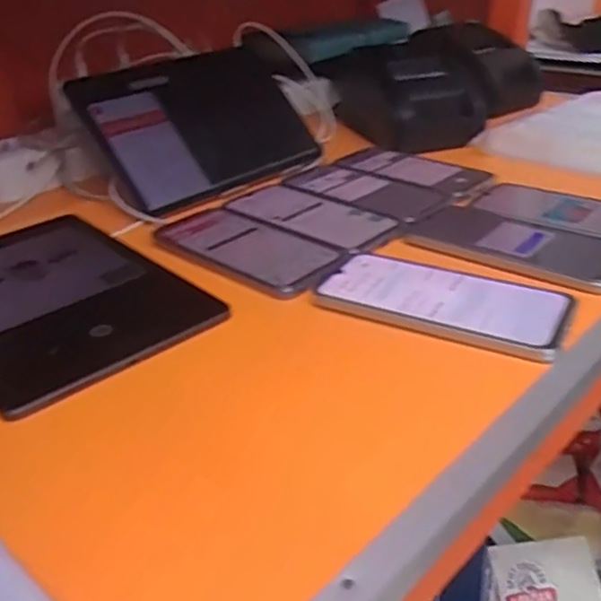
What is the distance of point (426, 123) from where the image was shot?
2.492 ft

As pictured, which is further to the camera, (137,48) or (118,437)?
(137,48)

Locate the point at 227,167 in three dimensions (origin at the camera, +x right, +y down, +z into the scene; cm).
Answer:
(-7.7, -14.0, 67.2)

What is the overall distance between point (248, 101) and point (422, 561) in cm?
58.0

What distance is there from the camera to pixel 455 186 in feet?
2.098

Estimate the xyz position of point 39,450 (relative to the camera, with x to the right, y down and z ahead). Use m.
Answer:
(-0.146, 0.084, 0.358)

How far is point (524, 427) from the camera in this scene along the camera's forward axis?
1.092ft

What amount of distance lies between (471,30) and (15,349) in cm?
84.8

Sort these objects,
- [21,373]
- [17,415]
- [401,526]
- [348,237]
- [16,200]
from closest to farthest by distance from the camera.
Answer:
[401,526], [17,415], [21,373], [348,237], [16,200]

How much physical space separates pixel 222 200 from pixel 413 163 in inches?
8.75

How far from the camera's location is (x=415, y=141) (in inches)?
29.88

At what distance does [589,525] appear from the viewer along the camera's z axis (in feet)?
3.014

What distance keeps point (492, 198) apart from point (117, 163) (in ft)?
1.167

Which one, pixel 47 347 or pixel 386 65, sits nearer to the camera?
pixel 47 347

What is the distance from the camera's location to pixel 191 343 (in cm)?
42.2

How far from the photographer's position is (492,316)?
1.393ft

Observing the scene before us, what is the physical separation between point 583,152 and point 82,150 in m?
0.544

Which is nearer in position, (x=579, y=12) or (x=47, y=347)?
(x=47, y=347)

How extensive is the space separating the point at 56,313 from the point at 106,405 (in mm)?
103

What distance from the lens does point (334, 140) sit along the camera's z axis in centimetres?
80.3

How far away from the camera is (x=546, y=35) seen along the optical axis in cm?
132.8

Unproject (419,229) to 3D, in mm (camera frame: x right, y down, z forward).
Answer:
(103, -62, 557)

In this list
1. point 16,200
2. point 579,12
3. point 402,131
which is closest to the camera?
point 16,200
